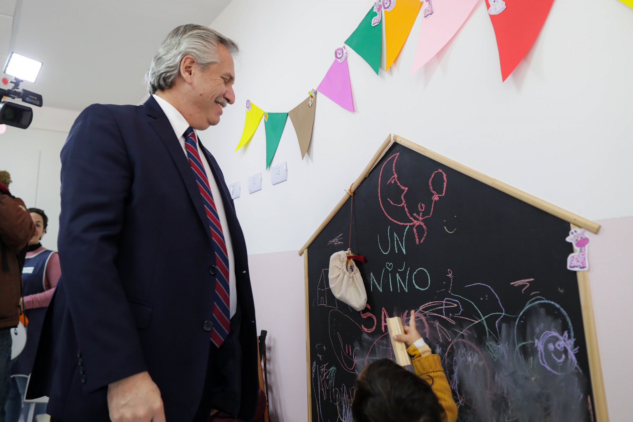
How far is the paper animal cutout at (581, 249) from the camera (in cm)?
95.5
